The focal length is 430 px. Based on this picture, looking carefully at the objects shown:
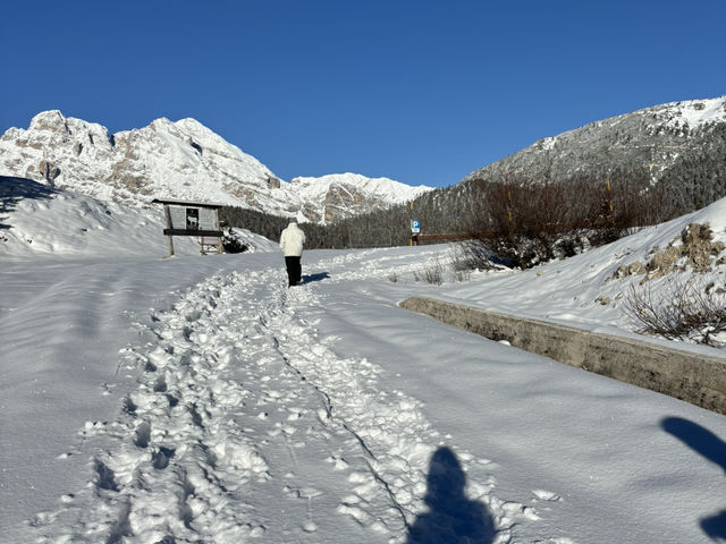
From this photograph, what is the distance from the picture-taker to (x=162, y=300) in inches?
270

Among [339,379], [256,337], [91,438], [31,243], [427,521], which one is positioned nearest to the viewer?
[427,521]

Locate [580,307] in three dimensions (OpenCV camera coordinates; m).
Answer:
(3.45, 0.57, 6.75)

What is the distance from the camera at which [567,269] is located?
830cm

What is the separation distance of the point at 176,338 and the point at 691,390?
4.92m

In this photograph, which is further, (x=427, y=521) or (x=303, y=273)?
(x=303, y=273)

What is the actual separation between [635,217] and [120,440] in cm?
1133

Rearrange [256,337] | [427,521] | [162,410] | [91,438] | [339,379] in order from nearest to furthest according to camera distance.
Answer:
[427,521]
[91,438]
[162,410]
[339,379]
[256,337]

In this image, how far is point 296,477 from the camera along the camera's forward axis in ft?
7.79

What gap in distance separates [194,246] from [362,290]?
20.0 meters

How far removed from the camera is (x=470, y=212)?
11.3 metres

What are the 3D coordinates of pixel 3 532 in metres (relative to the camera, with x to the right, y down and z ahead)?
(-1.53, 1.11, 1.81)

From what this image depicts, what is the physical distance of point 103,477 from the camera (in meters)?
2.23

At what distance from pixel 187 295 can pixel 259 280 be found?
351cm

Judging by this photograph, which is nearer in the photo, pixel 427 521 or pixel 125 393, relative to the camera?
pixel 427 521

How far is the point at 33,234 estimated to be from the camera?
20391 mm

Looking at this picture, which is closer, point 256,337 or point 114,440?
point 114,440

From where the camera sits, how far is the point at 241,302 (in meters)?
7.74

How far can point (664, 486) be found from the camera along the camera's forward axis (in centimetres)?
210

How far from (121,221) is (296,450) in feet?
96.1

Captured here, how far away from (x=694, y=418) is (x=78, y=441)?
377 cm

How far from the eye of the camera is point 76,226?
75.5ft

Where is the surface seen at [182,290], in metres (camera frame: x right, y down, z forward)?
(-3.38, 0.35, 7.95)
